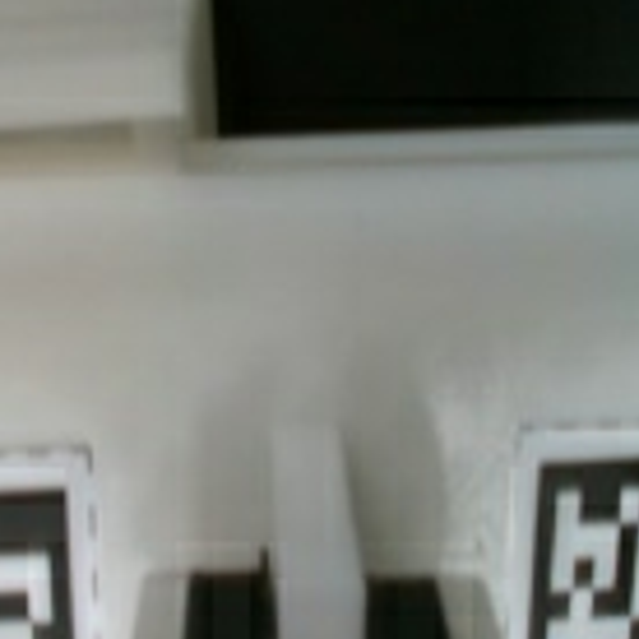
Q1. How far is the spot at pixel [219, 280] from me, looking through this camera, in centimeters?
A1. 10 cm

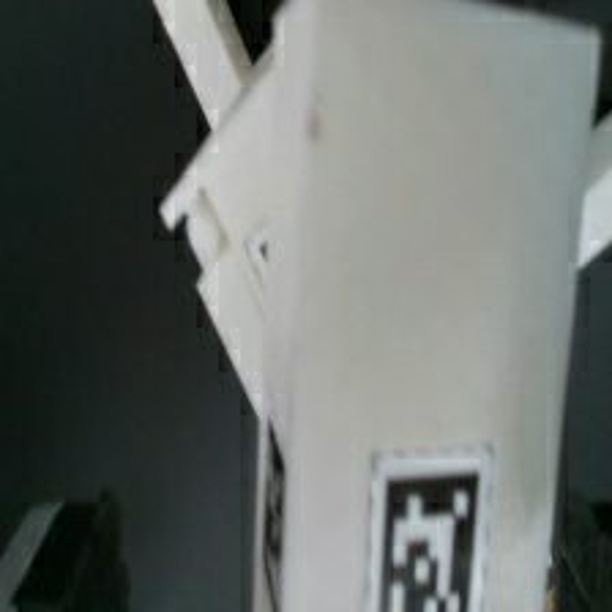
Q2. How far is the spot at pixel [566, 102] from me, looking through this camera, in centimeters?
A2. 8 cm

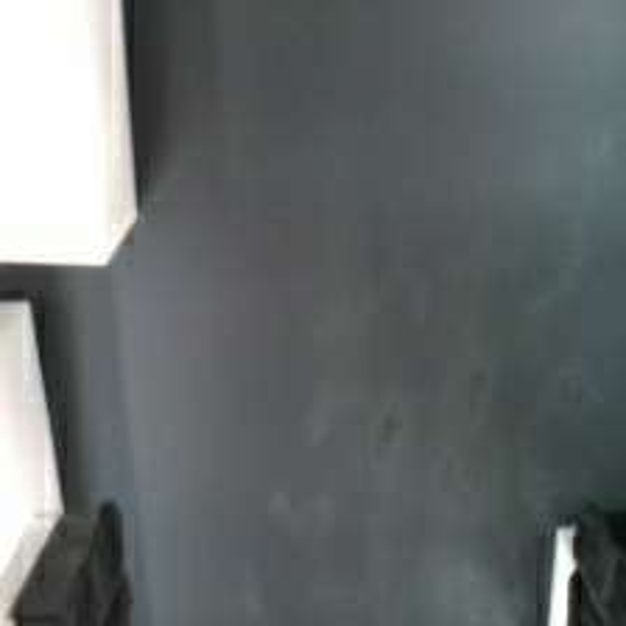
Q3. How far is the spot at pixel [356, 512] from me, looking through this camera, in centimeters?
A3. 21 cm

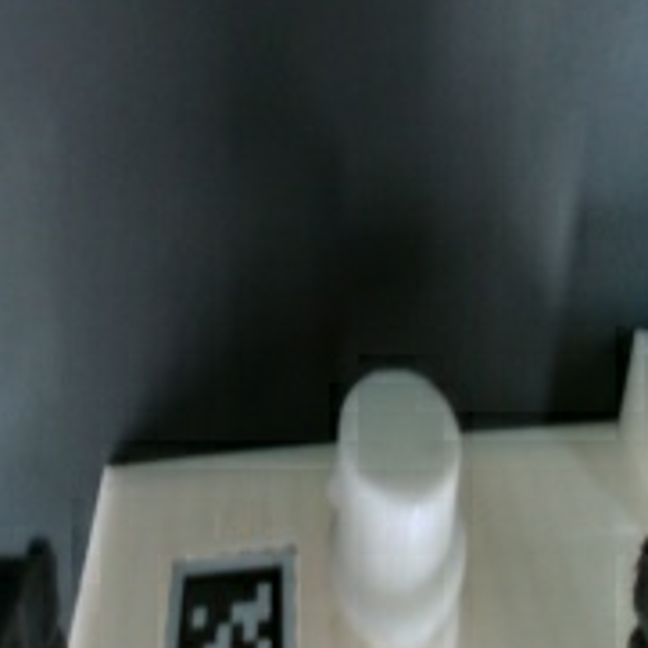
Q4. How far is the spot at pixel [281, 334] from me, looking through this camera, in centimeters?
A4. 12 cm

